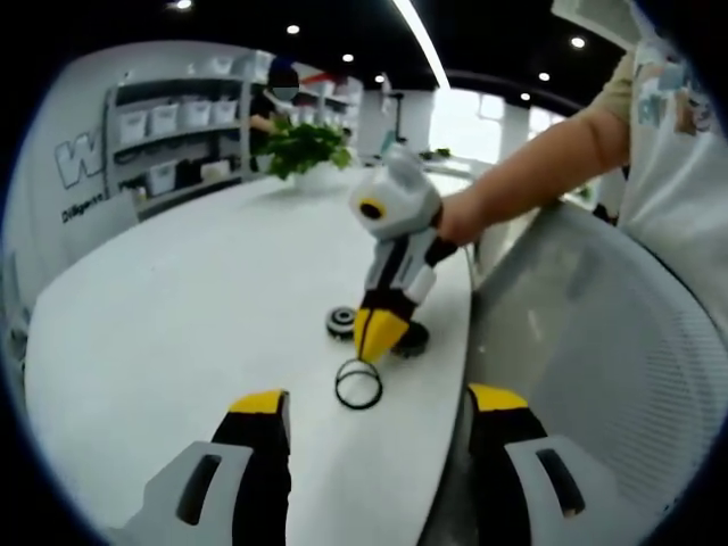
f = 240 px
- Of the surface at [477, 90] and the surface at [312, 118], which lies nearer to the camera? Use a full sentence.
- Of the surface at [477, 90] and the surface at [312, 118], nearest the camera position is the surface at [312, 118].
- Of the surface at [352, 201] and the surface at [325, 312], which lies nearer to the camera? Use a full sentence.
- Of the surface at [352, 201] and the surface at [325, 312], nearest the camera position is the surface at [352, 201].
- Of the surface at [208, 215] and the surface at [397, 371], which lies nearer to the camera? Use a full sentence.
- Of the surface at [208, 215] and the surface at [397, 371], nearest the camera position is the surface at [397, 371].
